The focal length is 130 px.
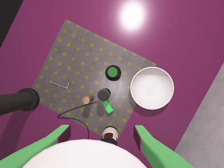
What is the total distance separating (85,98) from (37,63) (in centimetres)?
26.3

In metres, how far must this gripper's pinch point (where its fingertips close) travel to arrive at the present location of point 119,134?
0.395

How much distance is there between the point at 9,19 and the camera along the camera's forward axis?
4.137 feet

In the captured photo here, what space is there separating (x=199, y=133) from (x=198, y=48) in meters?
0.443

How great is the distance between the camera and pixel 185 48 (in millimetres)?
490

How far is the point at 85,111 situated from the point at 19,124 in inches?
11.01

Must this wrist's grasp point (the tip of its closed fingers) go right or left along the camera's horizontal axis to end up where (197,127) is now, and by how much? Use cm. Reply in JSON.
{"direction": "right", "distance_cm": 46.8}

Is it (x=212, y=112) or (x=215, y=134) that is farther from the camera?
(x=212, y=112)

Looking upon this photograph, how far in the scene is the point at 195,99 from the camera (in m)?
0.490

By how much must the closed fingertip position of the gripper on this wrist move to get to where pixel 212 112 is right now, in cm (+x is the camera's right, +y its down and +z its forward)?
(51.4, 9.1, 50.8)

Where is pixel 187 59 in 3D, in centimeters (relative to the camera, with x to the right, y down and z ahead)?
(28.3, -9.3, 49.0)

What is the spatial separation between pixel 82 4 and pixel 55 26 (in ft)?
0.448

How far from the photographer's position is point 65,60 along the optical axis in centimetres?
51.6

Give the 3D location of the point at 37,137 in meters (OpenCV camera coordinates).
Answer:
(-0.301, 0.216, 0.527)

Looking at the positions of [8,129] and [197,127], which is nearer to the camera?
[8,129]

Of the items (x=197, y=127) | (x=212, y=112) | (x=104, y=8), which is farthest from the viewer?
(x=197, y=127)

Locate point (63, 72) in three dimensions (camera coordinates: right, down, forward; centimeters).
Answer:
(-19.3, -4.5, 51.7)

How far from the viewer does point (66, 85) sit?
0.517 m

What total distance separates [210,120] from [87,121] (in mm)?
596

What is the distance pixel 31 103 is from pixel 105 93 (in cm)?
30.4

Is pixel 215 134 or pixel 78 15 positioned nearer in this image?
pixel 78 15

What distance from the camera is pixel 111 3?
0.504m

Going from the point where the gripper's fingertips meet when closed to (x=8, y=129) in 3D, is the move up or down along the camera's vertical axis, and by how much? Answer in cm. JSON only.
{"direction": "down", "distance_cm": 13.6}

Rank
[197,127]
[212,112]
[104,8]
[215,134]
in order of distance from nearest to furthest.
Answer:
1. [104,8]
2. [215,134]
3. [212,112]
4. [197,127]

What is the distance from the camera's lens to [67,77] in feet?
1.695

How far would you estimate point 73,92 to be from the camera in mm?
516

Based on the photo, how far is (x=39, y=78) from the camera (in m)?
0.523
